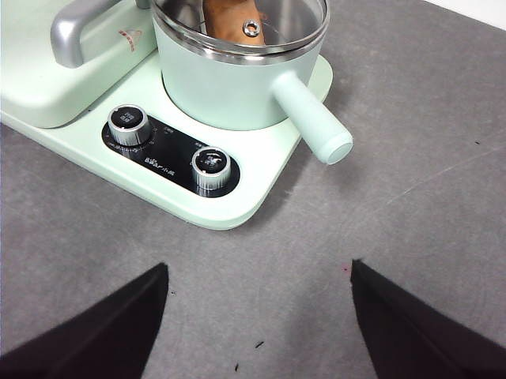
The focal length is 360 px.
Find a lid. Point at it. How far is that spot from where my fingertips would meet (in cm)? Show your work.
Where the fingertips would meet: at (262, 273), depth ≈ 12.3 cm
Lid: at (236, 27), depth ≈ 31.1 cm
Forward = object depth − fingertip depth = 31.1 − 12.3 = 18.8 cm
Right of the fingertips ≈ -2.1 cm
Down from the fingertips ≈ -17.0 cm
Distance = √(forward² + right² + down²) = √(18.8² + (-2.1)² + (-17.0)²) = 25.4 cm
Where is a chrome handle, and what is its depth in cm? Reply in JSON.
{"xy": [71, 20], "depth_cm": 30.3}
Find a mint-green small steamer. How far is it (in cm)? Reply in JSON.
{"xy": [232, 86], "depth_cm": 30.0}
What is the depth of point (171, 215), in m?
0.35
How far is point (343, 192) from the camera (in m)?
0.39
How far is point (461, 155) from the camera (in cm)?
43.9
